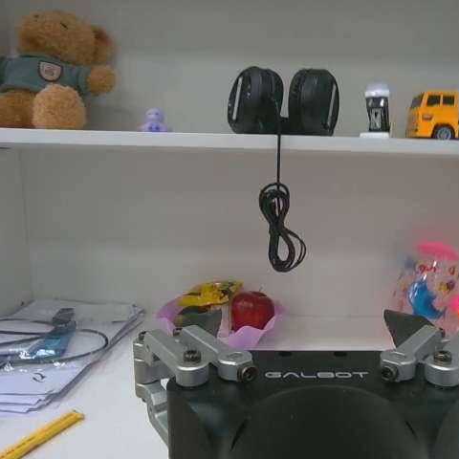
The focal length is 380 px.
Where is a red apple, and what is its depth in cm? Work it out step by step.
Location: (252, 308)
Endpoints: (230, 311), (273, 308)
Apparent span = √((273 - 230)² + (311 - 308)²) = 43 px
Actual span ≈ 7.4 cm
Depth = focal length · actual span / apparent span = 380 · 7.4 / 43 = 65.4 cm
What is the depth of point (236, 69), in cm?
69.8
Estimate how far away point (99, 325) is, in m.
0.652
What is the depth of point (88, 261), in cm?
75.3
